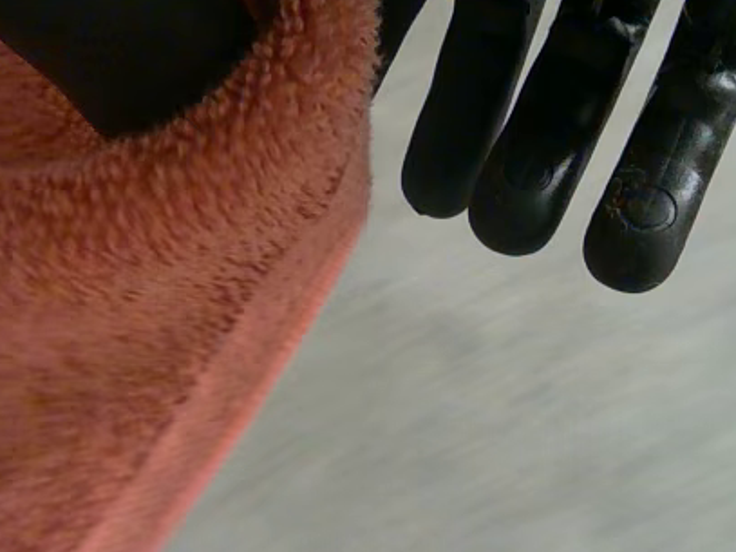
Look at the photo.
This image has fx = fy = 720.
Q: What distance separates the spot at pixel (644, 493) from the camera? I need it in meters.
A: 0.538 m.
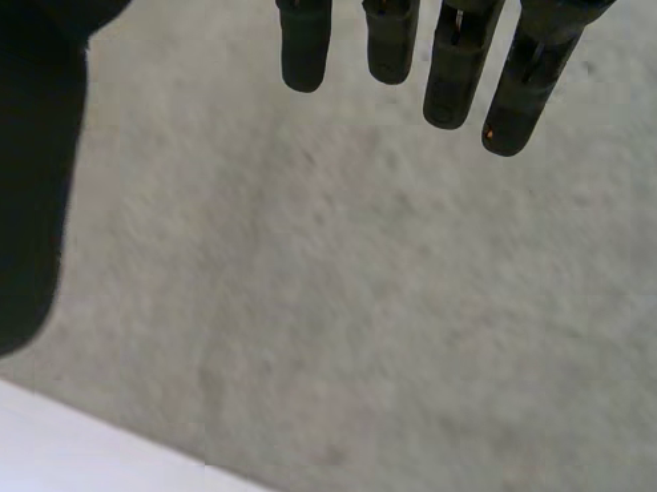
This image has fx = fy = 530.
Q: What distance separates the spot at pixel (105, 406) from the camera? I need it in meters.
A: 0.701 m.
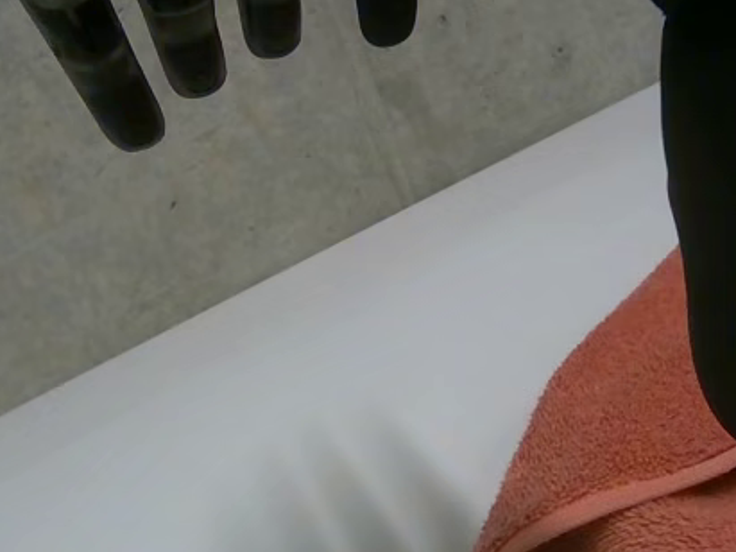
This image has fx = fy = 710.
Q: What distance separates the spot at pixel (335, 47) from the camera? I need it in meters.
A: 0.659 m.
